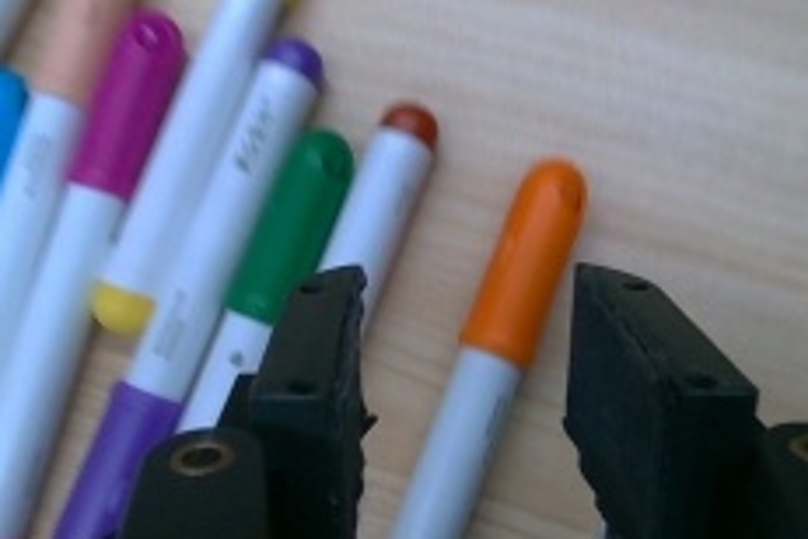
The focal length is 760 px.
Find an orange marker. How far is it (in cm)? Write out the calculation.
Pixel: (484, 362)
Edges: (435, 420), (497, 443)
Size in pixels = sqrt((497 - 435)**2 + (443 - 420)**2) = 66 px
Physical size ~ 1.4 cm
Distance = focal length * physical size / size in pixels = 760 * 1.4 / 66 = 16.1 cm
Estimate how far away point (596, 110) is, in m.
0.186
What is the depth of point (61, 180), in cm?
17.9
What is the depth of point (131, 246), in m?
0.174
